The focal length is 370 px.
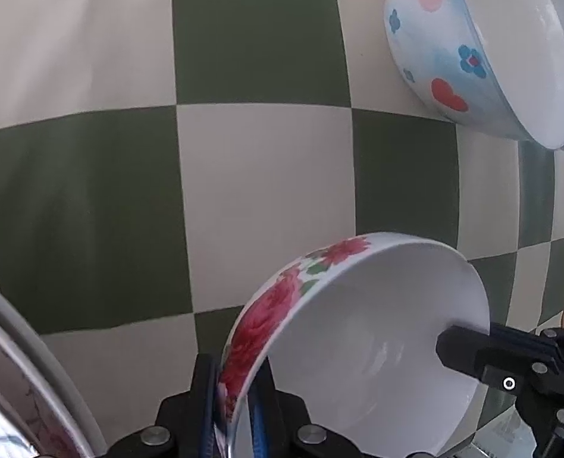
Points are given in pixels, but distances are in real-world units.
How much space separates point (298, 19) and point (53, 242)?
0.408ft

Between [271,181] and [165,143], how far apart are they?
41mm

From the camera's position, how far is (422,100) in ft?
0.52

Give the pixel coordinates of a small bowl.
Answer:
(356,341)

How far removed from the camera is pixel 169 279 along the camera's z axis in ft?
0.40

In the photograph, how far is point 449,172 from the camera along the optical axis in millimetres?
174

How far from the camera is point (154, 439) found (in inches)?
2.64

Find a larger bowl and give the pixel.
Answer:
(433, 38)

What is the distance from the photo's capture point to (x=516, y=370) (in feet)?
0.38

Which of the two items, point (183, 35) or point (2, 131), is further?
point (183, 35)

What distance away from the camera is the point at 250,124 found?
128mm

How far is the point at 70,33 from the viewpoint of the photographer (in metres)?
0.10

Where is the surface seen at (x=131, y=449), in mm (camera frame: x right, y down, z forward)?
(-31, 47, 63)

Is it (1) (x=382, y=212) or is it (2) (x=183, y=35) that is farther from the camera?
(1) (x=382, y=212)

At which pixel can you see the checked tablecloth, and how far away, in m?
(83, 102), 0.103 m

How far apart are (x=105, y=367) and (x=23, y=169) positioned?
0.251 feet

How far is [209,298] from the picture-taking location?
0.13m

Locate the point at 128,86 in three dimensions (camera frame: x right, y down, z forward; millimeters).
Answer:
(-49, -49, 109)

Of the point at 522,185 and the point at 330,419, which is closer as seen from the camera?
the point at 330,419

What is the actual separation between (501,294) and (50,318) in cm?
25.3
